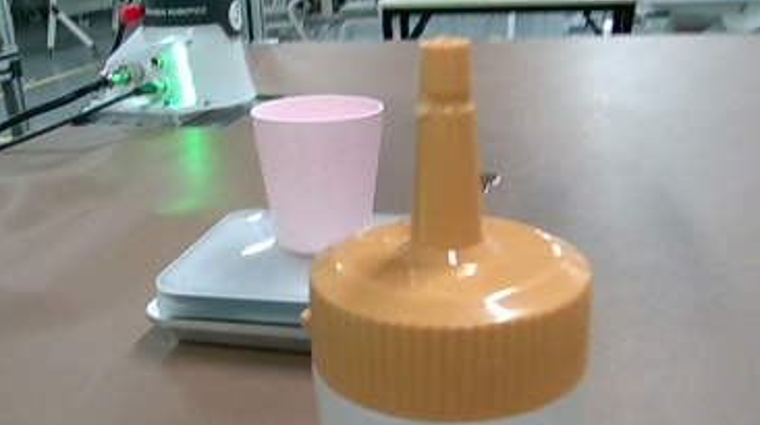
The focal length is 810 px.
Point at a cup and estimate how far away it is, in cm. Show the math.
Location: (318, 142)
Opposite edges: (262, 175), (376, 175)
Size in pixels = 376 − 262 = 114 px
True size ≈ 6.6 cm
Depth = focal length × true size ÷ size in pixels = 810 × 6.6 ÷ 114 = 46.9 cm
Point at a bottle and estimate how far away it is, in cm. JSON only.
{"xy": [449, 316], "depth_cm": 12.8}
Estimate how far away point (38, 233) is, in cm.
64.9
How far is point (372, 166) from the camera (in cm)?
46.8
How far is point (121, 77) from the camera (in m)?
1.019
